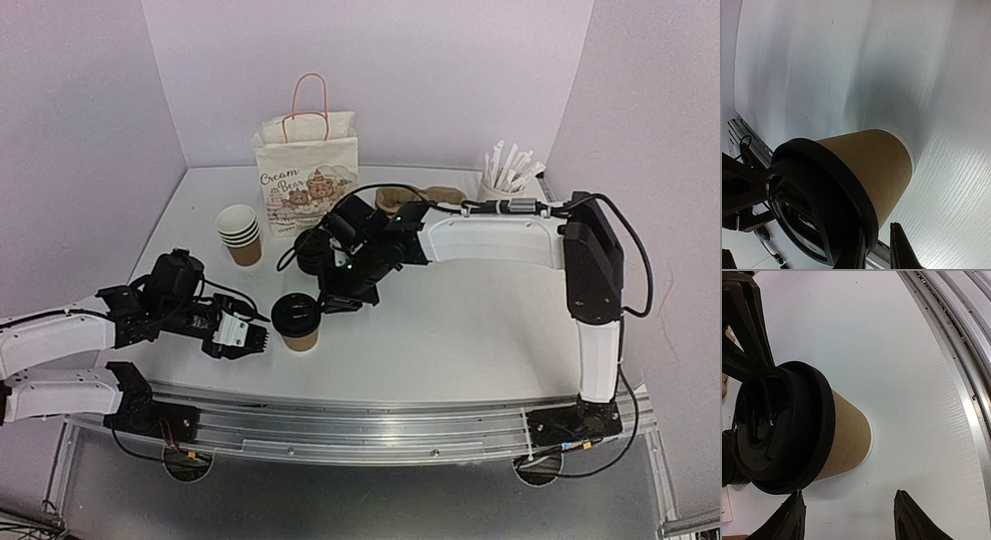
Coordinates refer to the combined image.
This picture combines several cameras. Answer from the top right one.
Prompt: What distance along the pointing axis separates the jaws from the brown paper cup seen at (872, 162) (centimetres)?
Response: 3.2 centimetres along the approach axis.

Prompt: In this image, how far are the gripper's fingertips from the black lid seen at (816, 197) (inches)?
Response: 1.5 inches from the fingertips.

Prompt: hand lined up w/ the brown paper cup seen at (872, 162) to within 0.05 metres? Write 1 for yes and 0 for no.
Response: 1

